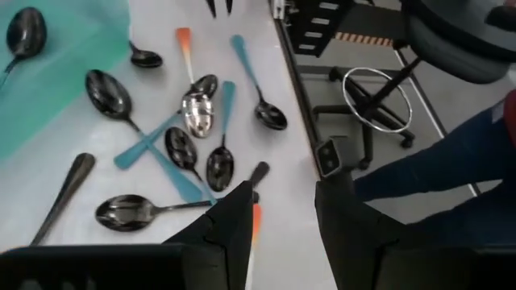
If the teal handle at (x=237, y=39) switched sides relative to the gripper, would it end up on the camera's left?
no
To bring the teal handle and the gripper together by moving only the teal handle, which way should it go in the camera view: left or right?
right
